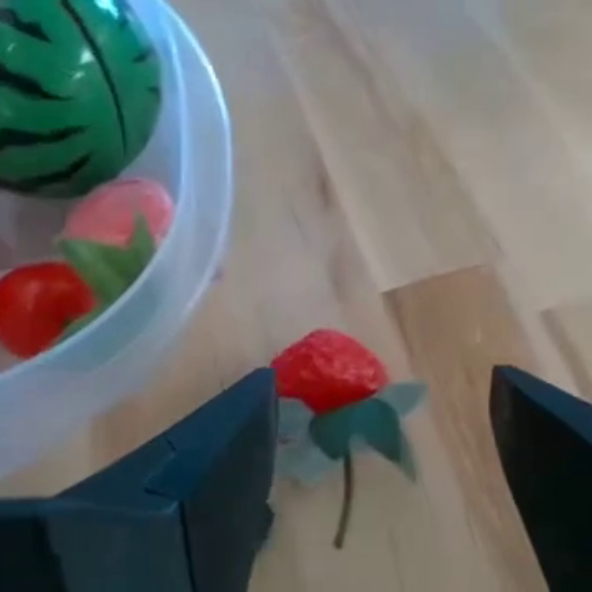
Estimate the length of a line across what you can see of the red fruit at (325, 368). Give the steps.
Actual size ~ 1.8 cm
Endpoints: (309, 335), (344, 404)
Size in the image = sqrt((344 - 309)**2 + (404 - 335)**2) = 77 px
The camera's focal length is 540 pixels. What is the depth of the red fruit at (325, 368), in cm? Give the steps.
Distance from the camera = focal length * actual size / size in the image = 540 * 1.8 / 77 = 12.6 cm
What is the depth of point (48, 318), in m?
0.127
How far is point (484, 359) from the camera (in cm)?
15.9
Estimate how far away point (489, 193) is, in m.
0.190
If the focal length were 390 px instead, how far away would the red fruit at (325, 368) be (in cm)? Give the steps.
Distance from the camera = focal length * actual size / size in the image = 390 * 1.8 / 77 = 9.1 cm
